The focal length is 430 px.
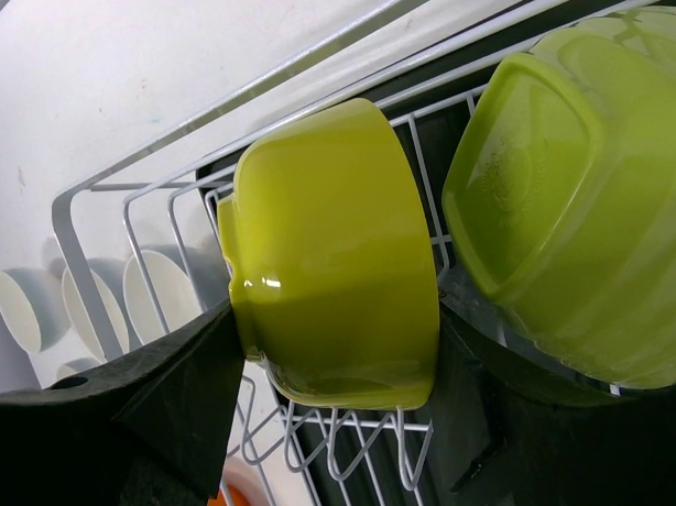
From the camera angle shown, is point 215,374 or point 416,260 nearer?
point 215,374

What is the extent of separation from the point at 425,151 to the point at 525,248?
0.360 feet

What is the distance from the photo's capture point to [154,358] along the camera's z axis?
88 millimetres

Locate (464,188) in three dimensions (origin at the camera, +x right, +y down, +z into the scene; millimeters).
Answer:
(43, -22, 145)

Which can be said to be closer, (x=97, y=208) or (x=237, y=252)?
(x=237, y=252)

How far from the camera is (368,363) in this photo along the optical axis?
119mm

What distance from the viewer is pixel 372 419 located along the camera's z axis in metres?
0.274

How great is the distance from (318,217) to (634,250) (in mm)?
74

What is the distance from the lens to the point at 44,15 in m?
0.449

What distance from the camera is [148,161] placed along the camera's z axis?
16.56 inches

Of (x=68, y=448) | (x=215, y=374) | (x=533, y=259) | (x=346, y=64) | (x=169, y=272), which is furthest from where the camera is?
(x=169, y=272)

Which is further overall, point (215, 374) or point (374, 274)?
point (374, 274)

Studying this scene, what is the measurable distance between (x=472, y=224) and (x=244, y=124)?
0.814 ft

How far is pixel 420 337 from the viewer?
103 millimetres

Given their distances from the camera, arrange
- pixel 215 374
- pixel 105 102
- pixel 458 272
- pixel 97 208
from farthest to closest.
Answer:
1. pixel 97 208
2. pixel 105 102
3. pixel 458 272
4. pixel 215 374

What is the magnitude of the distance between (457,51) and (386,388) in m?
0.157

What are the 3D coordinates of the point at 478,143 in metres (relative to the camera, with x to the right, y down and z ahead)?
(0.045, -0.035, 0.138)

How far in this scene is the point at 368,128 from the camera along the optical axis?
121 millimetres

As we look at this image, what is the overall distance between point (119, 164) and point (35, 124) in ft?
1.459

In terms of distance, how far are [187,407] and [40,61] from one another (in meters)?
0.566

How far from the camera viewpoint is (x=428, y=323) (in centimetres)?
11.4

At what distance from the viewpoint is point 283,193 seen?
0.117 meters

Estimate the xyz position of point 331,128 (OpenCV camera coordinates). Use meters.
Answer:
(-0.002, -0.036, 0.124)
